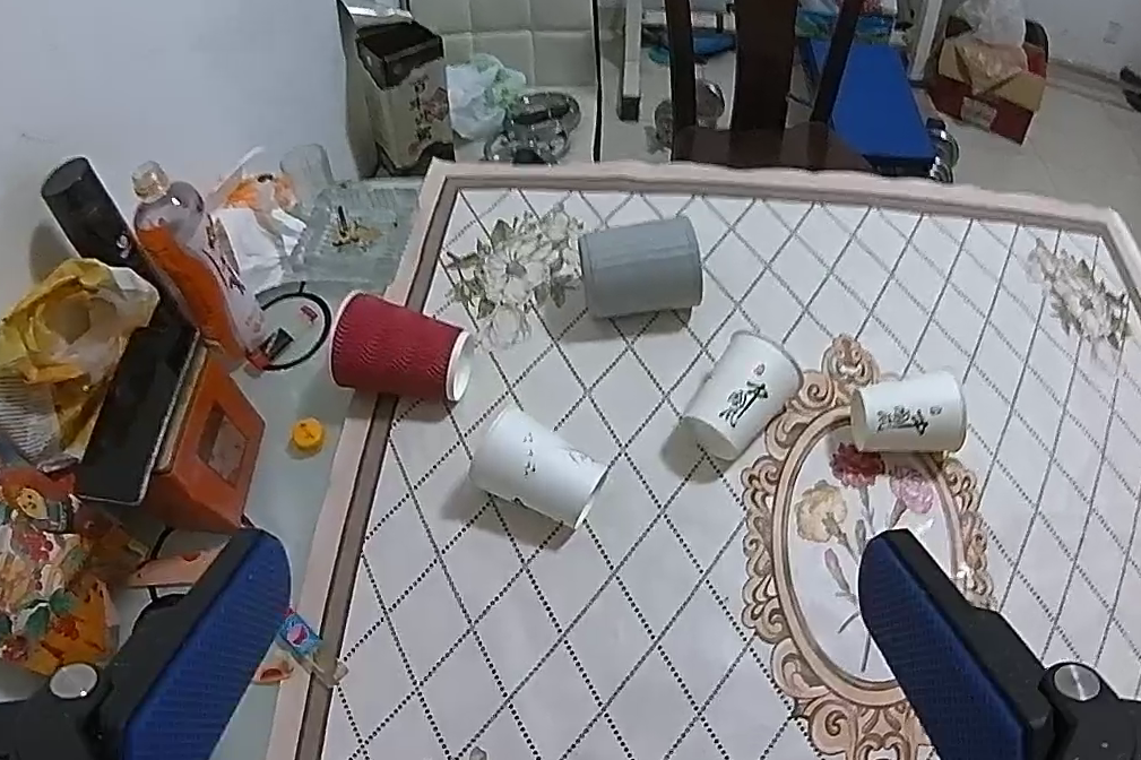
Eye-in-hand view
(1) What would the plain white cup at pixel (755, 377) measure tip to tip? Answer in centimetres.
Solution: I'd say 10.2 centimetres.
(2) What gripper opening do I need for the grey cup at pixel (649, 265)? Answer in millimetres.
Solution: About 105 millimetres, judging by the image.
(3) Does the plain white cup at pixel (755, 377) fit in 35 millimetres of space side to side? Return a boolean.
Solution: false
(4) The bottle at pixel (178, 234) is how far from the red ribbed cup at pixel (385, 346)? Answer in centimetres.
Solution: Looks like 20.8 centimetres.
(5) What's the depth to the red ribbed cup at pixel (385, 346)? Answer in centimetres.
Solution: Around 56.5 centimetres.
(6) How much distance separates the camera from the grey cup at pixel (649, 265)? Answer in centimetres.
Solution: Somewhere near 60.3 centimetres.
